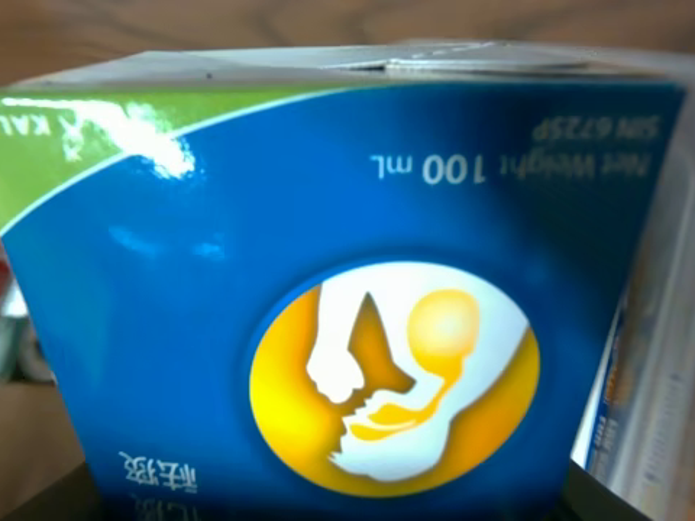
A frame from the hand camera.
Input: how far away is the surface at (322,28) from the camera in this shot
In millimetres, please.
Output: 345 mm
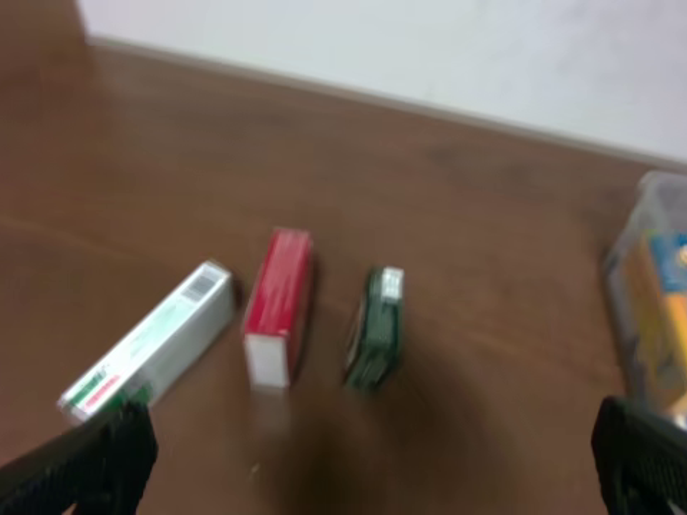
Input: how far away is the surface at (302,42) from the camera in this shot
In millimetres, please.
Output: 586 mm
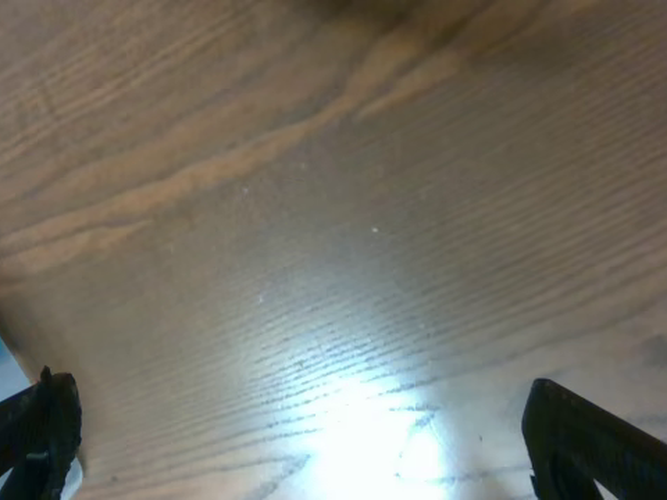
Input: how far away is the surface at (122,332) from the camera in this shot
In millimetres, please.
Output: 292 mm
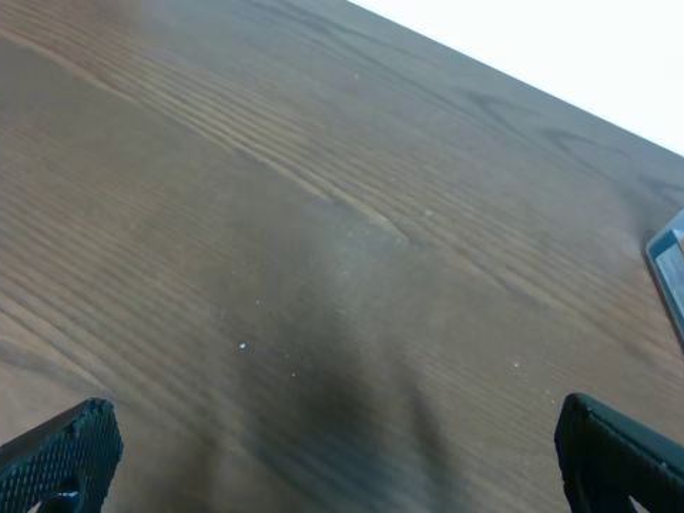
Input: how far away is the surface at (267,245) from the camera in this shot
In millimetres, please.
Output: 283 mm
